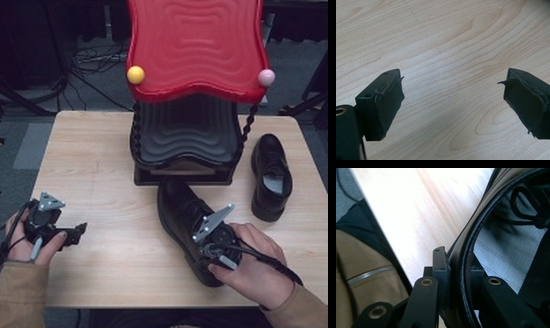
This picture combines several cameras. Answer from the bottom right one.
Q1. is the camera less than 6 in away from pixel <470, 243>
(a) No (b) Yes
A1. b

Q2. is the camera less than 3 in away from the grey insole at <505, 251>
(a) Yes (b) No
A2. b

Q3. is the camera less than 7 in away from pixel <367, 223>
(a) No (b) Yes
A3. a

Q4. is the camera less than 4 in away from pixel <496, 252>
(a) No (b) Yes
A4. a

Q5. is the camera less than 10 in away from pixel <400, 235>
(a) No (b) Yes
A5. b

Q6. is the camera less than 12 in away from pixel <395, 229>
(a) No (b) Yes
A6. b

